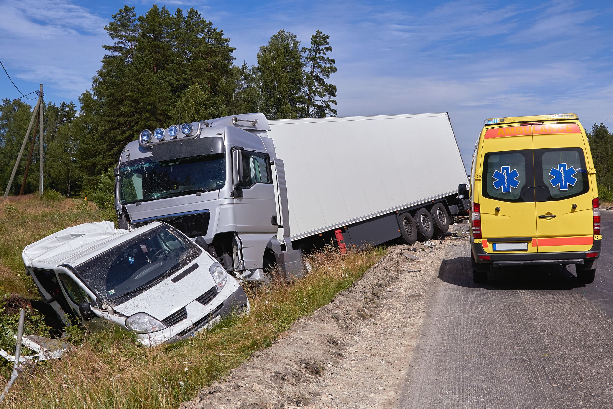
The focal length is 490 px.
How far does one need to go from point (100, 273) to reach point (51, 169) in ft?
233

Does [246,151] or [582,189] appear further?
[246,151]

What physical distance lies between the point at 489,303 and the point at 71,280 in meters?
5.83

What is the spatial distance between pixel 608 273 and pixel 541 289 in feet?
7.03

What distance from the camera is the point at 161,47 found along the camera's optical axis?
45.9m

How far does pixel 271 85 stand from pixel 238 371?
144 ft

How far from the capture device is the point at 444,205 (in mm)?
17188

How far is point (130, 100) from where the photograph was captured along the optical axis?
1574 inches

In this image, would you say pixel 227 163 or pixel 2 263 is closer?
pixel 227 163

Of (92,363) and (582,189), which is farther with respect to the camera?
(582,189)

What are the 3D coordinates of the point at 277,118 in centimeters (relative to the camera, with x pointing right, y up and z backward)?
(-291, 854, -4906)

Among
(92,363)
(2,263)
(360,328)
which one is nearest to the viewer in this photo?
(92,363)

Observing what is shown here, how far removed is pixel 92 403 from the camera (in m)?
4.02

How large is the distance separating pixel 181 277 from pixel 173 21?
48.3 m

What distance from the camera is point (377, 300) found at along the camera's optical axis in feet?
26.6

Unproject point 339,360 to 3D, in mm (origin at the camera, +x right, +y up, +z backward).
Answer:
(354, -1670, -5285)

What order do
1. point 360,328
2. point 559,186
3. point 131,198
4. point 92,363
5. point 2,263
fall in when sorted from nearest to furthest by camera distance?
point 92,363 < point 360,328 < point 559,186 < point 131,198 < point 2,263

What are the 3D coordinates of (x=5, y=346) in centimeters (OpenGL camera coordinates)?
(-374, -176, -614)

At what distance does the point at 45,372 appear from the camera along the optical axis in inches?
196

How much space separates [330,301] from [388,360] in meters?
2.56

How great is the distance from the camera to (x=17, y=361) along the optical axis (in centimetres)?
491

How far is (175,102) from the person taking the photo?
140 feet

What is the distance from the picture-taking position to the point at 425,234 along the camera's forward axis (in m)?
15.5
